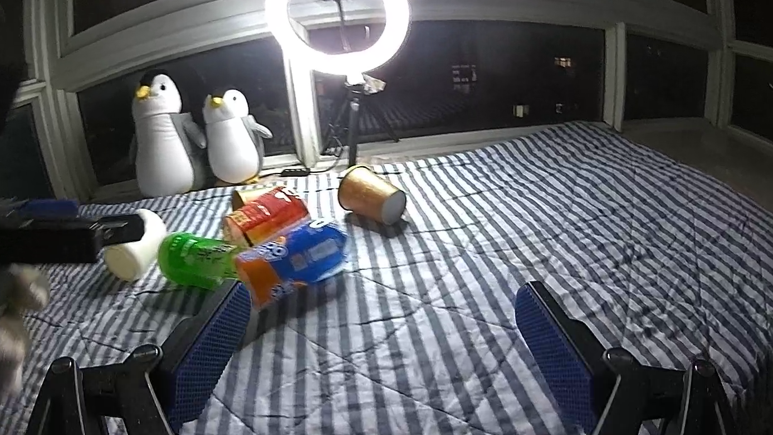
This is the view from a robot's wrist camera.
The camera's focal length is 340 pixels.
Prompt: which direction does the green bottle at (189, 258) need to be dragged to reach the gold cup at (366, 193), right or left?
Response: right

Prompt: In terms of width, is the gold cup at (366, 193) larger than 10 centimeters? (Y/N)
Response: N.

